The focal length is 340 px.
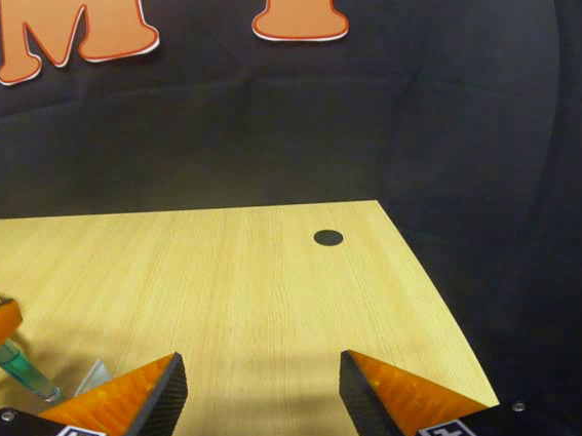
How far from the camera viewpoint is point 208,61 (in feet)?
1.589

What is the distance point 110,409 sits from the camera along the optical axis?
3.39 inches

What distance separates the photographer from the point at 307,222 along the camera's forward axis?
648 millimetres

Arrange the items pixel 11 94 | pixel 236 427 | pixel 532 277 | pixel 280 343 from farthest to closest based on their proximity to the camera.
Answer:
pixel 532 277, pixel 11 94, pixel 280 343, pixel 236 427

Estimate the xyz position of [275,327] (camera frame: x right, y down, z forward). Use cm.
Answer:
(-1.7, 16.4, 41.3)

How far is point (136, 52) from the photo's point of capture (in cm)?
45.0

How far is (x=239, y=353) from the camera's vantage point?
372mm

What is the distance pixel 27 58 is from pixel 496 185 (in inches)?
40.96

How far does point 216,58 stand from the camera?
0.484 m

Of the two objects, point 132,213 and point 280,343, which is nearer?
point 280,343

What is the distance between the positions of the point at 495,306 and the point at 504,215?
28.2cm

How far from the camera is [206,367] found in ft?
1.142

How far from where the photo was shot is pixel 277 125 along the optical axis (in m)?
0.579

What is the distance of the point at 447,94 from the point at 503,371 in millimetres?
833

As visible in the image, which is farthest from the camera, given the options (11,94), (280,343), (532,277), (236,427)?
(532,277)

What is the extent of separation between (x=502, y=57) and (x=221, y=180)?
0.660m

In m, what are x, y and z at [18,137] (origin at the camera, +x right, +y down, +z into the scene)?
(-0.575, -0.197, 0.509)

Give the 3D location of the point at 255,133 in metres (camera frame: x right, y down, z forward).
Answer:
(-0.063, -0.175, 0.585)

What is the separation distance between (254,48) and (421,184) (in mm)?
458

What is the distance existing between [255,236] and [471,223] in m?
0.520

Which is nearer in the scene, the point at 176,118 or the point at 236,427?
the point at 236,427

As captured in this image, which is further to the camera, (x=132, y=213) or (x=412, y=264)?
(x=132, y=213)

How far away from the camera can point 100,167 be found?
0.590 meters
